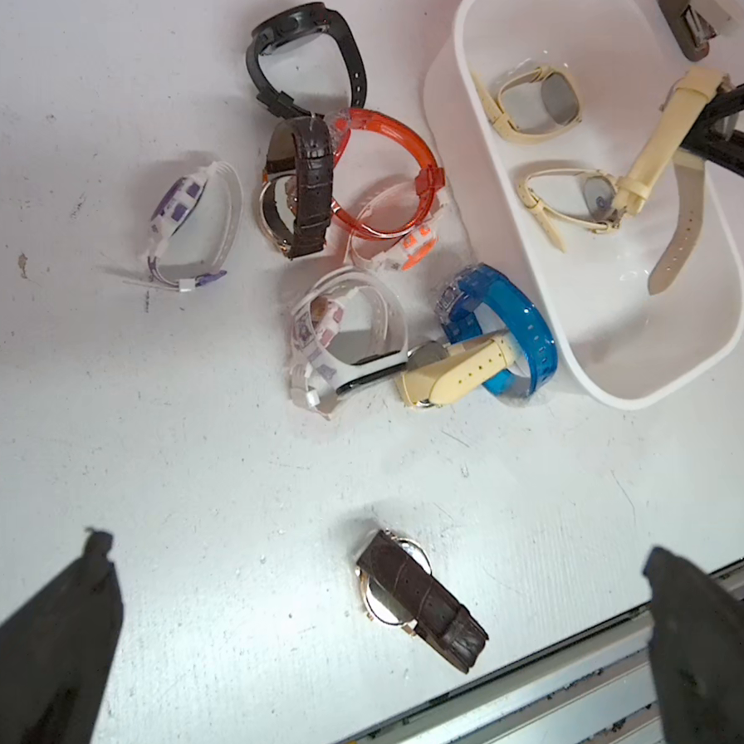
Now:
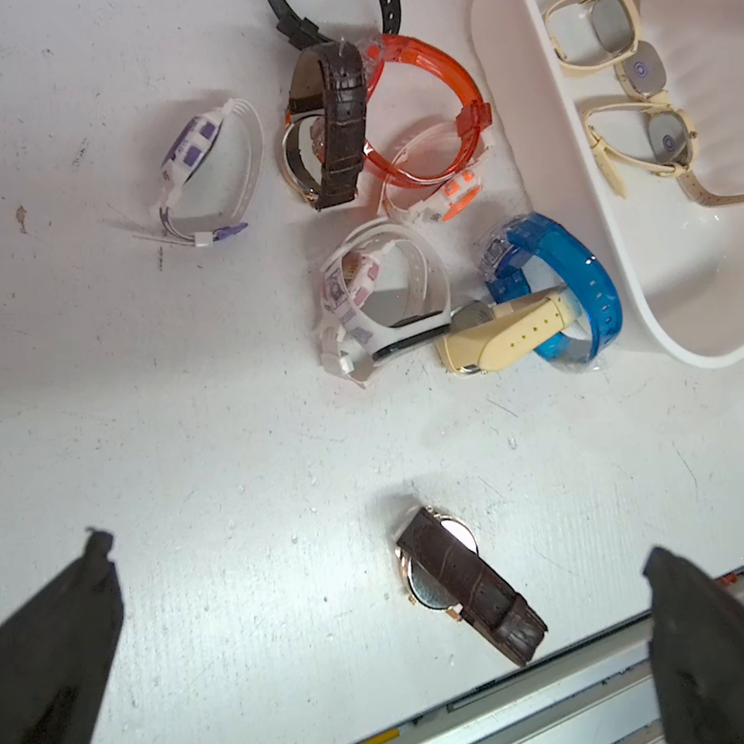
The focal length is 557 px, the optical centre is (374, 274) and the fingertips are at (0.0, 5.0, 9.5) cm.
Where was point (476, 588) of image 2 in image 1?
[424, 600]
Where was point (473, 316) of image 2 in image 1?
[430, 355]
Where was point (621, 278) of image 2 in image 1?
[551, 325]
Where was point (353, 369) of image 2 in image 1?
[319, 402]
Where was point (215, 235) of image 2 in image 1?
[197, 281]
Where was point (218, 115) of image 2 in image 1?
[203, 176]
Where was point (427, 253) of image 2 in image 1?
[387, 298]
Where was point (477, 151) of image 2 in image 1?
[433, 208]
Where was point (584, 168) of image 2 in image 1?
[515, 227]
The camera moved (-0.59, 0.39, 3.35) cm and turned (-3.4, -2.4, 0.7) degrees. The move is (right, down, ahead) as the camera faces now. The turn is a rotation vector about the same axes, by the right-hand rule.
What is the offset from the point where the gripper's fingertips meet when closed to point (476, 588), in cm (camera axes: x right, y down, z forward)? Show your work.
Match in image 1: (424, 600)
Lens distortion: small, but non-square pixels can throw off triangulation
Depth by eye ≈ 22.4 cm
Right of the camera ≈ 4.1 cm
Down from the camera ≈ 11.8 cm
From the fingertips = (right, down, depth) - fingertips = (4.1, 11.8, 22.4) - (0.0, 5.0, 9.5) = (4.1, 6.8, 12.9) cm
Between the fingers? no
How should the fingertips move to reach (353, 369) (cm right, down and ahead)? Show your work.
Match in image 1: (319, 402)
Lens distortion: small
Without the rotation = (319, 402) rotated by (3.4, 2.4, -0.7) degrees = (344, 368)
Parallax in x = 344 - 353 = -9 px, too small to triangulate
Depth by eye ≈ 25.3 cm
Right of the camera ≈ -1.0 cm
Down from the camera ≈ 4.0 cm
From the fingertips = (right, down, depth) - fingertips = (-1.0, 4.0, 25.3) - (0.0, 5.0, 9.5) = (-1.0, -1.0, 15.8) cm
Between the fingers? no
